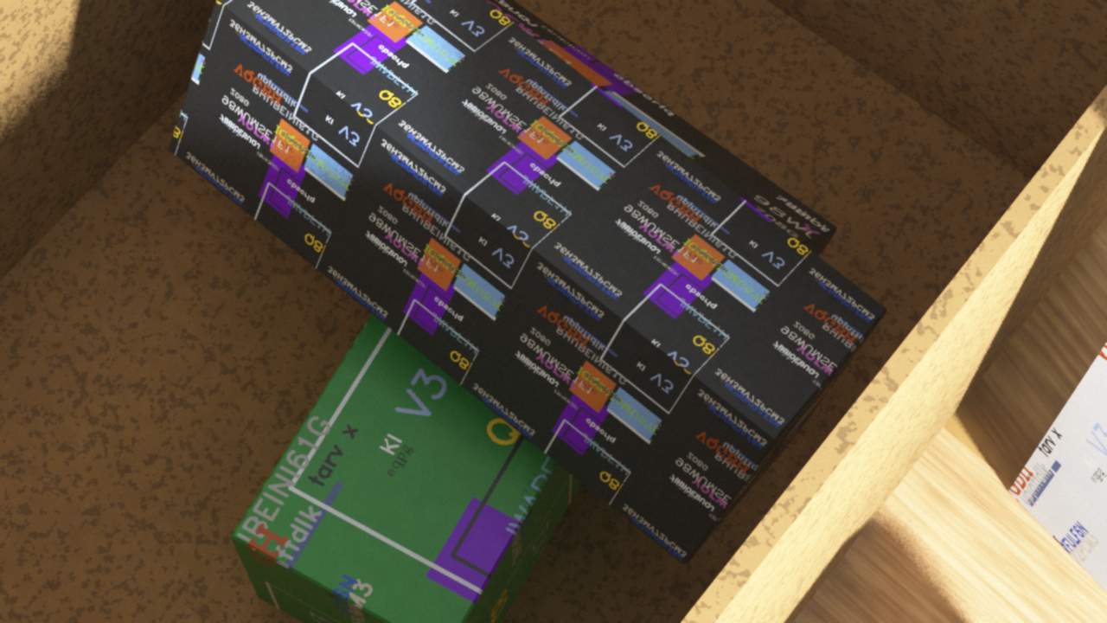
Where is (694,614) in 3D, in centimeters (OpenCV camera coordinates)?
(3.3, 7.1, 50.8)

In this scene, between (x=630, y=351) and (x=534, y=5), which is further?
(x=534, y=5)

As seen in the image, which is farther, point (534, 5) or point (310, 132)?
point (534, 5)

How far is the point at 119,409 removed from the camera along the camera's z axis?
0.76 m

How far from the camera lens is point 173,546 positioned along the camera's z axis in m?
0.74

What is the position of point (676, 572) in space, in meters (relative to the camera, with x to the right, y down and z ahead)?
(0.042, 0.088, 0.735)

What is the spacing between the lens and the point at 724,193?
655 mm

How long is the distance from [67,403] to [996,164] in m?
0.34

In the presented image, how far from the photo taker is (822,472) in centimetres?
52.1

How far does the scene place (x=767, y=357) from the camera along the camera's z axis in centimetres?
61.7

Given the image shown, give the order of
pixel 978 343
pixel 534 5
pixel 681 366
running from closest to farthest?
pixel 681 366
pixel 978 343
pixel 534 5

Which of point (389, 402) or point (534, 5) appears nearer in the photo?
point (389, 402)

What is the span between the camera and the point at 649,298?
0.62m

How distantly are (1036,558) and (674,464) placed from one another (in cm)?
17.8

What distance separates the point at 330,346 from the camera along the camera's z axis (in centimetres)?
76.5

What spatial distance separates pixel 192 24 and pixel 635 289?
24.0 cm

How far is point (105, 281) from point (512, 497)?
0.634 ft

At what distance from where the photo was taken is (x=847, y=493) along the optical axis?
593mm

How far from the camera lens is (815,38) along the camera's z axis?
814 millimetres

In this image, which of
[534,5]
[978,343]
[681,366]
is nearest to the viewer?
[681,366]

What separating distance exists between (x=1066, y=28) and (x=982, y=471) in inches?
6.13

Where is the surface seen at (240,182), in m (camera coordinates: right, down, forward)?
(-0.096, -0.040, 0.666)

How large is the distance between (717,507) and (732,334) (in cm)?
5.0
